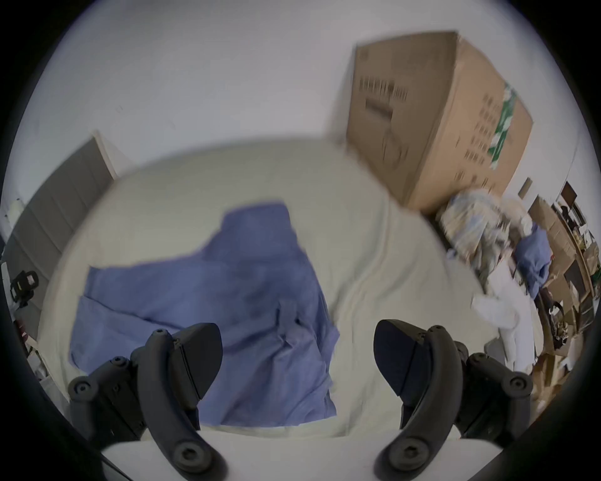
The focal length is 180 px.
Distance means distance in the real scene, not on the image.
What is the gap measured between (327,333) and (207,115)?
38.52 inches

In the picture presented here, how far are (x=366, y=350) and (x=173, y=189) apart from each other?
70.4 centimetres

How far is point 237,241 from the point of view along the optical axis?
1.120 feet

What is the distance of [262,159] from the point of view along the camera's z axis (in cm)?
63.0

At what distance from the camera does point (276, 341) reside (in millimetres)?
232

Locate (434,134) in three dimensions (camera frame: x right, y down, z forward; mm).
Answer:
(295, -236, 273)

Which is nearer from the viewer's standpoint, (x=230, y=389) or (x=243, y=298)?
(x=230, y=389)

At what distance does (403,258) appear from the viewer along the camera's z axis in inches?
13.66

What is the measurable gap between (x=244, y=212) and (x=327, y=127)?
0.694 m

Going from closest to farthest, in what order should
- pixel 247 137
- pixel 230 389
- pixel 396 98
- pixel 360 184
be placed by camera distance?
pixel 230 389 < pixel 396 98 < pixel 360 184 < pixel 247 137

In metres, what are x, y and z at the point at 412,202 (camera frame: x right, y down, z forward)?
(0.308, -0.107, 0.420)

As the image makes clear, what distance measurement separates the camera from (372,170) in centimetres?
55.5

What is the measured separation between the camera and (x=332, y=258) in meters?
0.342

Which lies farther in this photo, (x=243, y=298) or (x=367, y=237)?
(x=367, y=237)

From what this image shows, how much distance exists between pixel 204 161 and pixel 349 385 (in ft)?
2.817

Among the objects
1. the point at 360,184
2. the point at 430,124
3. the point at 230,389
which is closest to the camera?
the point at 230,389

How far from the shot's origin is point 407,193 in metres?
0.403

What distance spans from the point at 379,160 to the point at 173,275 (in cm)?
64.4

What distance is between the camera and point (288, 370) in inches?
8.02

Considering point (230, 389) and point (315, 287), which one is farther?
point (315, 287)

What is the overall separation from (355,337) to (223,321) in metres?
0.208

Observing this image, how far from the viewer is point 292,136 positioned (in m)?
0.804

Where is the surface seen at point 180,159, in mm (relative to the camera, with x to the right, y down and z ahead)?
(-600, -409, 697)
